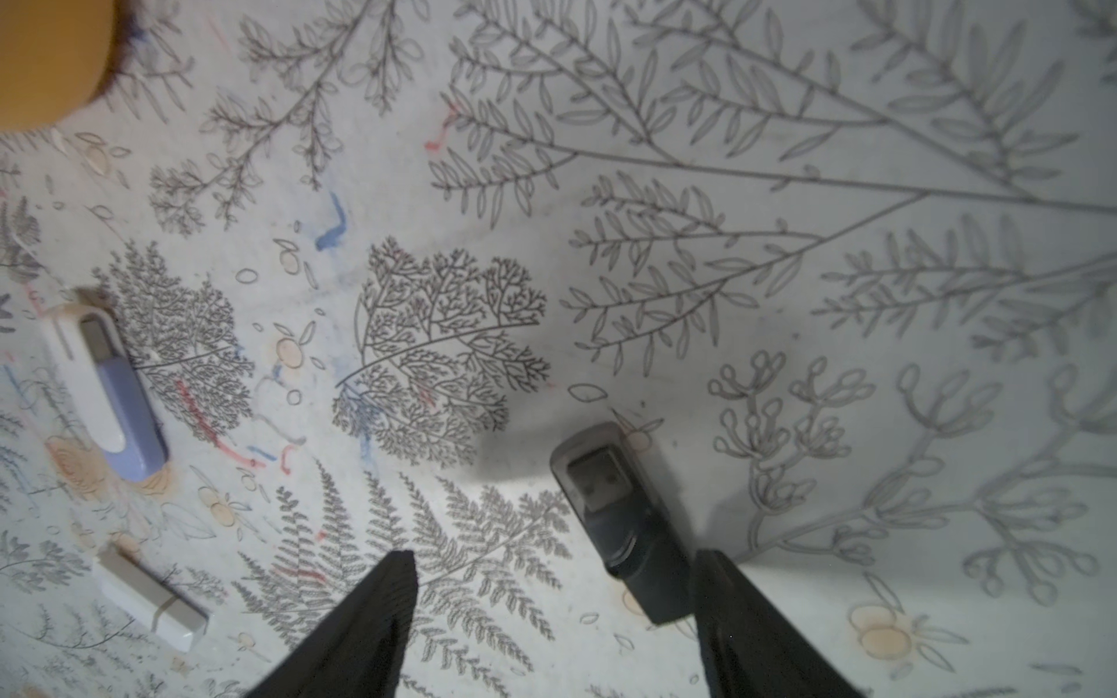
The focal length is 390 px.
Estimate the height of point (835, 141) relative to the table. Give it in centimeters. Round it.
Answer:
0 cm
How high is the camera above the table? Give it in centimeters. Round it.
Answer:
9 cm
